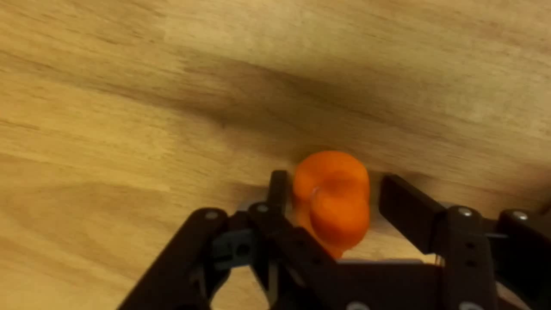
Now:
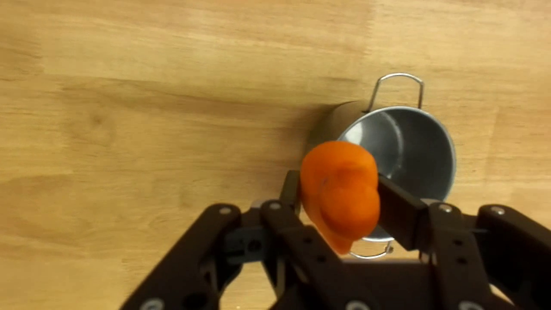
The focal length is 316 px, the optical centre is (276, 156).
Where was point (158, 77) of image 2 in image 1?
[329, 75]
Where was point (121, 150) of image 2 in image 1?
[243, 173]
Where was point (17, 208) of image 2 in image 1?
[87, 222]
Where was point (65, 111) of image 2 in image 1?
[179, 103]
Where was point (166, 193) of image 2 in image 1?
hidden
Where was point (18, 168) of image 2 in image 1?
[99, 169]
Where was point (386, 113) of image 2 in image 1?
out of view
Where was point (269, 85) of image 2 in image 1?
[502, 119]
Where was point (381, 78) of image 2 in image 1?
out of view
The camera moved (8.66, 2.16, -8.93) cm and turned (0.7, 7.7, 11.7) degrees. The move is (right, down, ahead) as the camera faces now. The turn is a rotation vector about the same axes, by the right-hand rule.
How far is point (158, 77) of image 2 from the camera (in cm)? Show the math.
Match in image 1: (329, 75)
Lens distortion: small
Without the rotation = (329, 75) rotated by (-0.7, -7.7, -11.7) degrees = (269, 75)
Parallax in x = 269 - 158 = 111 px
Pixels from centre = 269 - 276 = -7 px
Depth = (focal length · move right - pixels from centre · move ahead) / parallax = (316 · 8.66 - (-7) · (-8.93)) / 111 = (2736.56 - 62.51) / 111 = 2674.05 / 111 = 24.1 cm
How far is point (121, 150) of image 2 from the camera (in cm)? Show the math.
Match in image 1: (243, 173)
Lens distortion: small
Without the rotation = (243, 173) rotated by (-0.7, -7.7, -11.7) degrees = (204, 188)
Parallax in x = 204 - 121 = 83 px
Pixels from centre = 204 - 276 = -72 px
Depth = (focal length · move right - pixels from centre · move ahead) / parallax = (316 · 8.66 - (-72) · (-8.93)) / 83 = (2736.56 - 642.96) / 83 = 2093.6 / 83 = 25.2 cm
